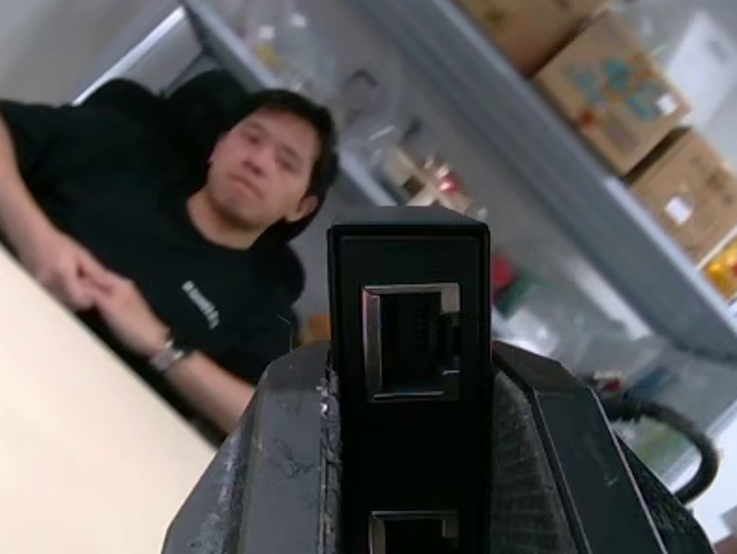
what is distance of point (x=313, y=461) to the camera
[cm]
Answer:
6.9cm
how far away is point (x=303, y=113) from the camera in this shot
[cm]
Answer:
118.5cm
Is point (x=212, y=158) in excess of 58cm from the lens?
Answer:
yep
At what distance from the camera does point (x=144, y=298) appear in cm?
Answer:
102.9cm
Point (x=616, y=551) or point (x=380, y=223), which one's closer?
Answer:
point (x=616, y=551)
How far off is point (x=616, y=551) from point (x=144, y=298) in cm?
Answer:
102.4cm
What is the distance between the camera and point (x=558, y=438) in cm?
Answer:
7.3cm
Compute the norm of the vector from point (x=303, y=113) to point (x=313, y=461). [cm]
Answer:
115.4cm
